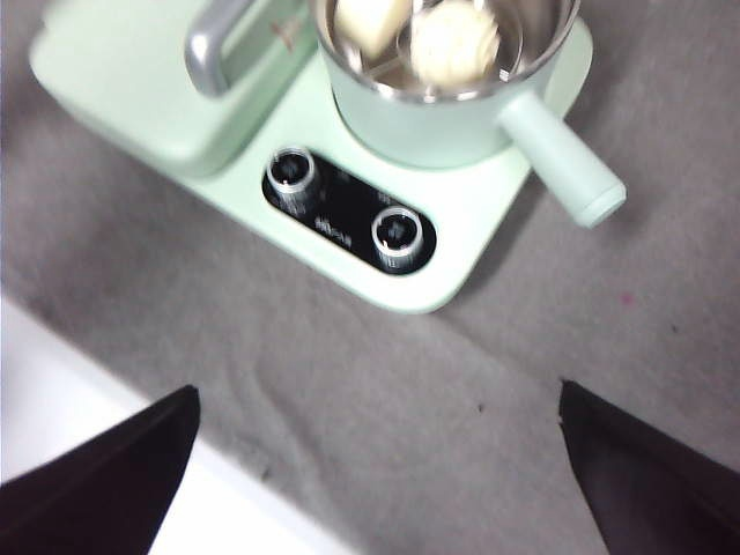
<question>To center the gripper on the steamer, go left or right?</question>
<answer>Right</answer>
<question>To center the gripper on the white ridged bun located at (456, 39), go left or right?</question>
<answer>Right</answer>
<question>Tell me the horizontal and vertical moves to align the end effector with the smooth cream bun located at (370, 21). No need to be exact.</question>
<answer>Left: 1 cm, then up: 10 cm</answer>
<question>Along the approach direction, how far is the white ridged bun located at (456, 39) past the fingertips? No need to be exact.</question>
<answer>Around 25 cm</answer>
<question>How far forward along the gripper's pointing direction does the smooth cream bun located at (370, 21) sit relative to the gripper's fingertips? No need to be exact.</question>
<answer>Around 26 cm</answer>
